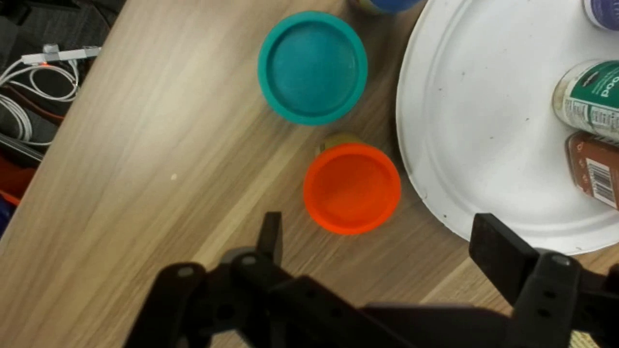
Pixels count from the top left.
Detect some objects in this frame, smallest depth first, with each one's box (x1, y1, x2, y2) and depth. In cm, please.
teal lid jar: [258, 12, 368, 125]; 16.8 cm
green label jar: [553, 60, 619, 140]; 19.6 cm
brown box with barcode: [568, 131, 619, 209]; 21.0 cm
white round tray: [397, 0, 619, 254]; 23.0 cm
white cable: [0, 59, 79, 146]; 130.7 cm

